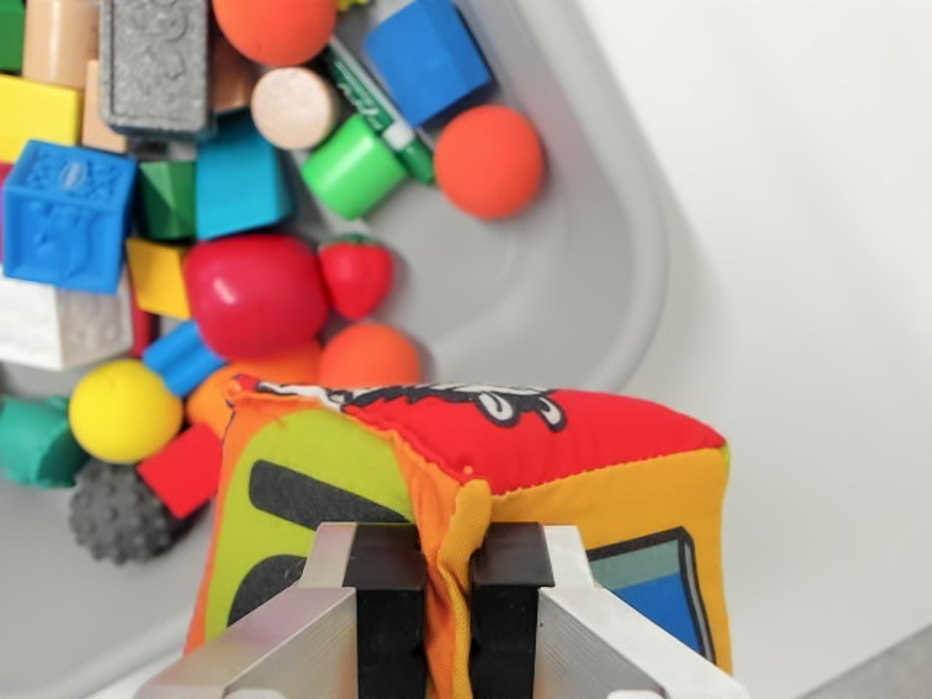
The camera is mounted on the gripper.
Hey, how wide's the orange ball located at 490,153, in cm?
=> 5.9 centimetres
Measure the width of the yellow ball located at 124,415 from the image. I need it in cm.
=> 5.9 centimetres
